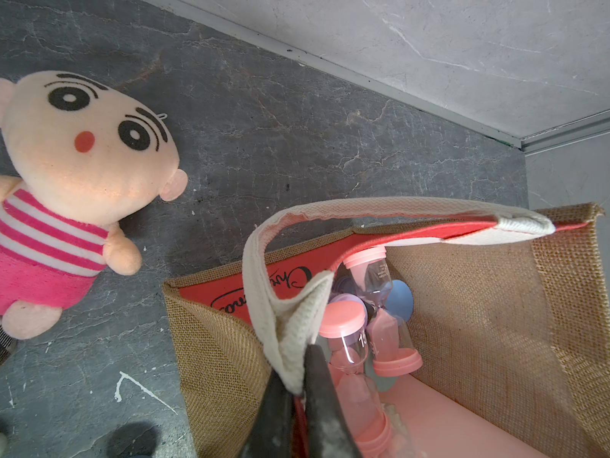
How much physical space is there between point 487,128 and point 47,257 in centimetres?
71.9

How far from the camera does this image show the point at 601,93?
463 millimetres

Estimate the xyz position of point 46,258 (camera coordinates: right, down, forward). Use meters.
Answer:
(-0.186, 0.020, 0.181)

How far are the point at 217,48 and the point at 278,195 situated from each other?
0.185 meters

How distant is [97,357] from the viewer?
0.787 ft

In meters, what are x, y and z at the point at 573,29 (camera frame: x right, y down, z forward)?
(0.359, -0.249, 0.339)

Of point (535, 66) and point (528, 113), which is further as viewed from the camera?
point (528, 113)

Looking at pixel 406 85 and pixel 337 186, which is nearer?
pixel 337 186

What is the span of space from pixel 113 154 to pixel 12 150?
5.6cm

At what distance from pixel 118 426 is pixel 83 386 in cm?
4.8

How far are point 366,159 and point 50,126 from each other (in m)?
0.353

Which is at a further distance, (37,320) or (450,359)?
(450,359)

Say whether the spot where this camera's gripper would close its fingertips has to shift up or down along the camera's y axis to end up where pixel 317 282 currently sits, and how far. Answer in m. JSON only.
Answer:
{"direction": "up", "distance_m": 0.029}

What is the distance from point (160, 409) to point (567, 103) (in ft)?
2.610

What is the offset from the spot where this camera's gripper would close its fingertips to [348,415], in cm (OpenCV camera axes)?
(3.6, 9.1, 11.2)

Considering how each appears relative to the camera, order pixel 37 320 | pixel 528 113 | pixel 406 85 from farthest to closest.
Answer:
1. pixel 528 113
2. pixel 406 85
3. pixel 37 320

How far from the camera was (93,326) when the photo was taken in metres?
0.240

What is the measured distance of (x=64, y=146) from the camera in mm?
167

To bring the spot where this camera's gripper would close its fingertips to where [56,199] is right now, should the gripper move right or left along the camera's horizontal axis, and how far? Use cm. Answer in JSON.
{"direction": "left", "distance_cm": 17.2}

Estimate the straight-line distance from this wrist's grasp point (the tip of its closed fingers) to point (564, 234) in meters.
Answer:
0.165

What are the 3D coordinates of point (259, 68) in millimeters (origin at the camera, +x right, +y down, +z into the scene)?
(-59, -198, 328)

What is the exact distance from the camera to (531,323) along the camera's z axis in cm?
18.3

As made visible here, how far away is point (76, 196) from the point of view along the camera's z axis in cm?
17.8

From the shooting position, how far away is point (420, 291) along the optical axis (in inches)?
10.37

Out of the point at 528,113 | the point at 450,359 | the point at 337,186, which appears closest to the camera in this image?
the point at 450,359

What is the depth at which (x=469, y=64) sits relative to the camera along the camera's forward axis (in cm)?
39.6

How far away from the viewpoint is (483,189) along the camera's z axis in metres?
0.522
